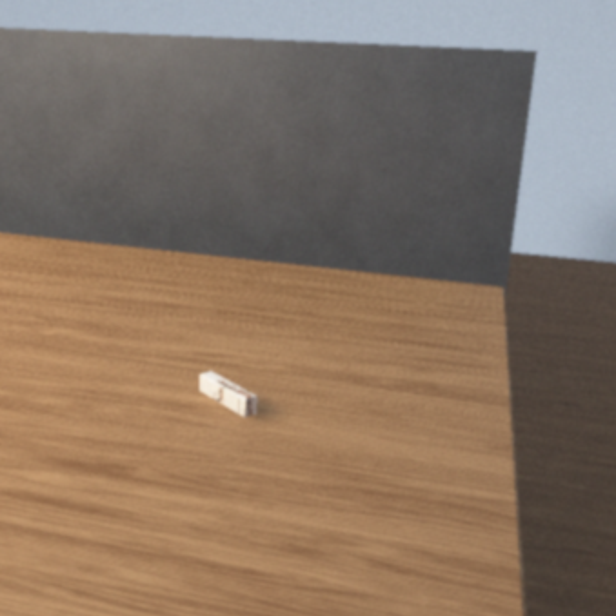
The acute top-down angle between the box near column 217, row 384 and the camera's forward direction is 43°.
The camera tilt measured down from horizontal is 18°.
